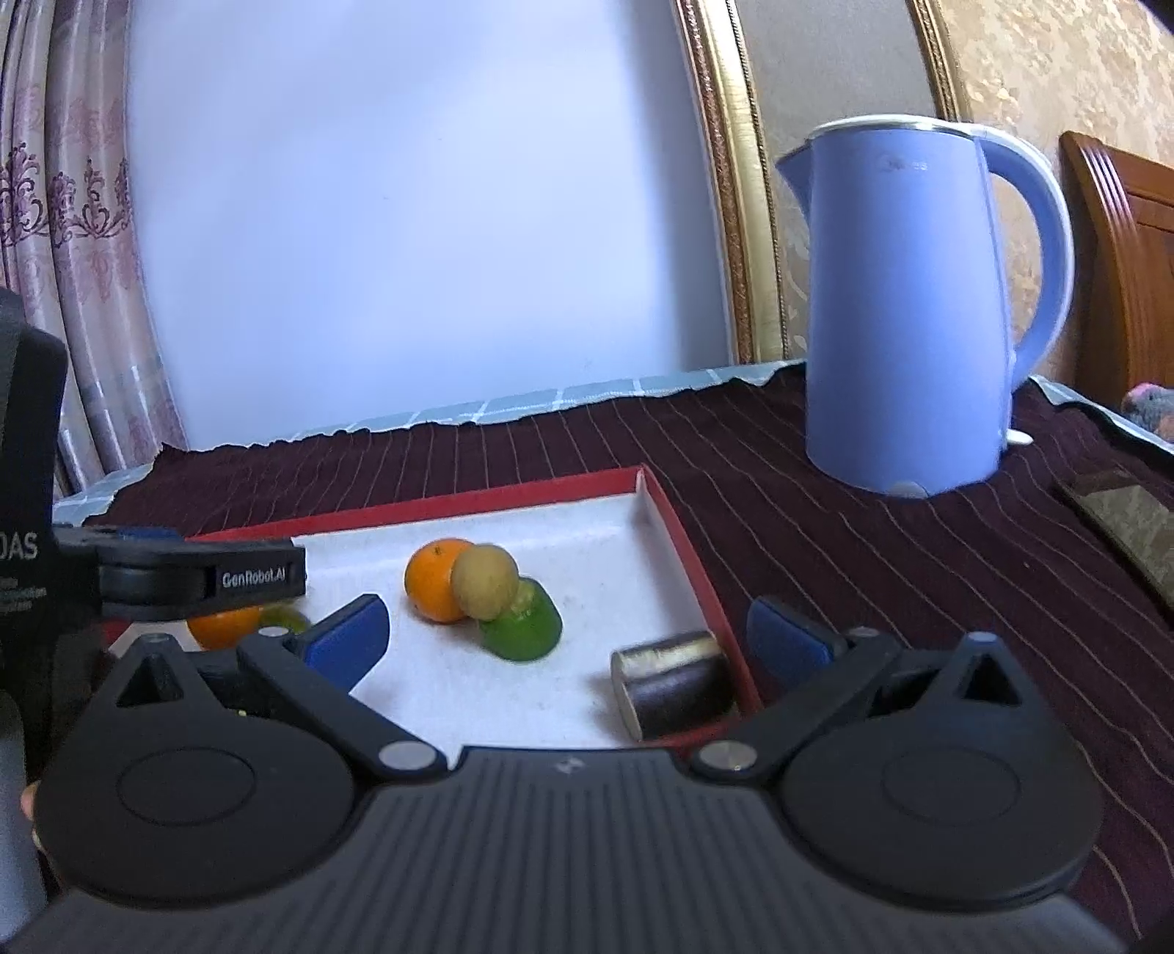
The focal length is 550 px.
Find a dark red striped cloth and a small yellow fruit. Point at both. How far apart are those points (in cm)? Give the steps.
Dark red striped cloth: at (996, 555), depth ≈ 21.0 cm
Small yellow fruit: at (483, 571), depth ≈ 20.3 cm
Offset in the image plane ≈ 24.7 cm
Depth offset = 21.0 − 20.3 = 0.7 cm
Straight-line distance = √(offset in the image plane² + depth offset²) = √(24.7² + 0.7²) = 24.7 cm
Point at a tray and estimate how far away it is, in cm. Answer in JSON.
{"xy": [605, 541], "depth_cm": 29.9}
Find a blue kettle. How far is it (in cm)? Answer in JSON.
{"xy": [915, 362], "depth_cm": 26.7}
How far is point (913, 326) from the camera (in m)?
0.261
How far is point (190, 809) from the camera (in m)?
0.039
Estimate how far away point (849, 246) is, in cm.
27.4
